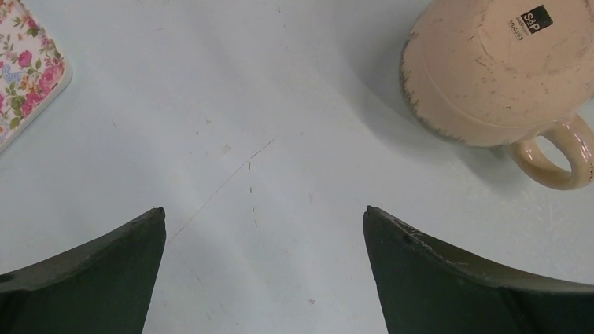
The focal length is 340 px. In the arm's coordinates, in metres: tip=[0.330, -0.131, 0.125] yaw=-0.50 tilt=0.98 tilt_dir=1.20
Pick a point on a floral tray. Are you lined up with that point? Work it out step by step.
Floral tray: at (0, 68)
Where the gripper would land if lowered vertically: (294, 211)
Gap right in the image ≈ -0.273 m
Gap up in the image ≈ 0.133 m
Image right, in the arm's axes = (cos(yaw), sin(yaw)) = (cos(-0.50), sin(-0.50)) = (0.878, -0.479)
Image up, in the arm's axes = (-sin(yaw), cos(yaw)) = (0.479, 0.878)
Move = gap right × image right + gap up × image up = -0.273 × (0.878, -0.479) + 0.133 × (0.479, 0.878) = (-0.176, 0.248) m
Goal = tip + move = (0.330, -0.131) + (-0.176, 0.248) = (0.154, 0.117) m
Distance to move = √((-0.176)² + 0.248²) = 0.304 m
Lined up (within 0.02 m)? 0.304 ≥ 0.02, so no
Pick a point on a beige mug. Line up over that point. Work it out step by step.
Beige mug: at (500, 56)
Where the gripper would land if lowered vertically: (294, 211)
Gap right in the image ≈ 0.111 m
Gap up in the image ≈ 0.076 m
Image right, in the arm's axes = (cos(yaw), sin(yaw)) = (cos(-0.50), sin(-0.50)) = (0.878, -0.479)
Image up, in the arm's axes = (-sin(yaw), cos(yaw)) = (0.479, 0.878)
Move = gap right × image right + gap up × image up = 0.111 × (0.878, -0.479) + 0.076 × (0.479, 0.878) = (0.134, 0.014) m
Goal = tip + move = (0.330, -0.131) + (0.134, 0.014) = (0.464, -0.117) m
Distance to move = √(0.134² + 0.014²) = 0.135 m
Lined up already (within 0.02 m)? 0.135 ≥ 0.02, so no
